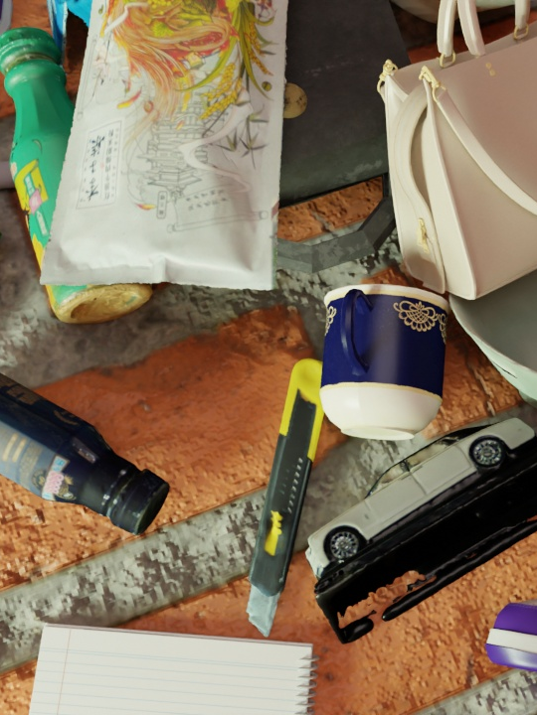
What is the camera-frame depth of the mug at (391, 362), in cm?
59.6
